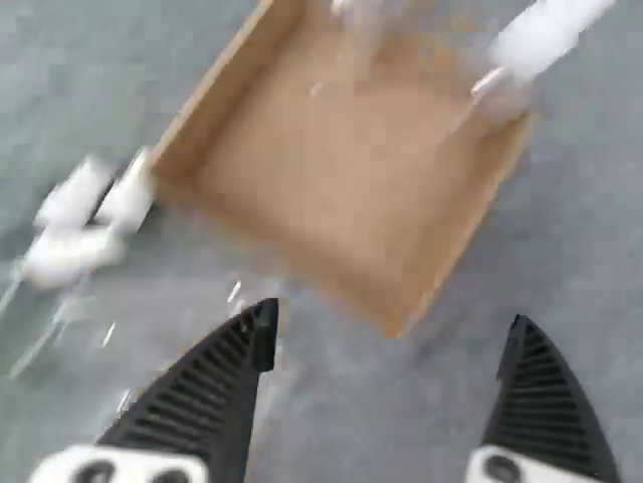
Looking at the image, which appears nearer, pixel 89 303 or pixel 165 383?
pixel 165 383

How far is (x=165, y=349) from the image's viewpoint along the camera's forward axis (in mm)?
272

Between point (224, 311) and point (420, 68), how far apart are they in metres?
0.20

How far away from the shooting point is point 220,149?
11.70 inches

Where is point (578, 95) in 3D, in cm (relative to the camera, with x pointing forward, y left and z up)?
(34.9, -19.0, 11.3)

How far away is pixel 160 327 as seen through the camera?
27.5 centimetres

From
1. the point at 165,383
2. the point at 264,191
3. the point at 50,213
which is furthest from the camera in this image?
the point at 264,191

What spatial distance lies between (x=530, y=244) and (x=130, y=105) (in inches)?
11.46

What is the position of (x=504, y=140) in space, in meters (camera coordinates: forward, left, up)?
(0.292, -0.112, 0.065)

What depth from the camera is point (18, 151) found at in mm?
288

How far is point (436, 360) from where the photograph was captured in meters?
0.30

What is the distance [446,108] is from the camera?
12.70 inches

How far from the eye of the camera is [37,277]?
0.26 m

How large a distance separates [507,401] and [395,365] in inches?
8.17

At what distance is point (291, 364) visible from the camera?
0.29 metres

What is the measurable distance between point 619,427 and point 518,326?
262 millimetres

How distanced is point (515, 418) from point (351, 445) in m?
0.22

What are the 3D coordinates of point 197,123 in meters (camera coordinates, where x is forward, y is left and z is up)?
(0.255, 0.075, 0.067)

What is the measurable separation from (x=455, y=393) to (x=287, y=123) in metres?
0.21

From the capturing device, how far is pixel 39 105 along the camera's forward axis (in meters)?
0.29

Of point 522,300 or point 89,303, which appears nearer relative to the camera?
point 89,303

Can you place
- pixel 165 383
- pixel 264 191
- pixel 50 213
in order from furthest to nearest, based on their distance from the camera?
pixel 264 191 > pixel 50 213 > pixel 165 383

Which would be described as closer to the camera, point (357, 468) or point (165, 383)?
point (165, 383)
